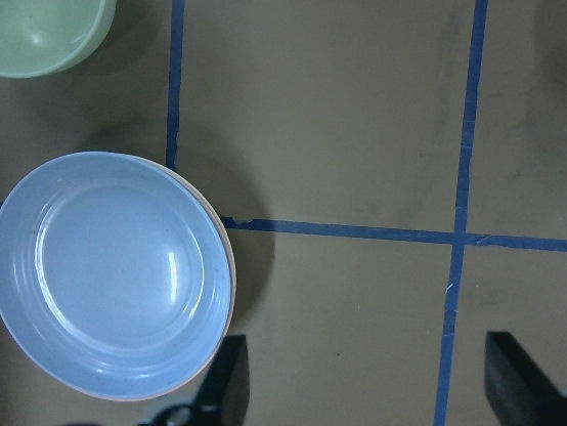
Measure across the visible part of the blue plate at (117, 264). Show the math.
Physical span ≈ 20.0 cm
Opposite edges: (117, 154), (117, 399)
Apparent span = 399 − 154 = 245 px
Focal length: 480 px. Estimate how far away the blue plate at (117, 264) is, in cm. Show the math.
Distance = focal length × physical span / apparent span = 480 × 20.0 / 245 = 39.2 cm
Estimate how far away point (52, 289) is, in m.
0.40
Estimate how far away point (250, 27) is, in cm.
38.5
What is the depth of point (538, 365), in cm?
40.3
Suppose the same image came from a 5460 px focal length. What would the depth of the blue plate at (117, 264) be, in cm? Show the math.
Distance = focal length × physical span / apparent span = 5460 × 20.0 / 245 = 445.7 cm
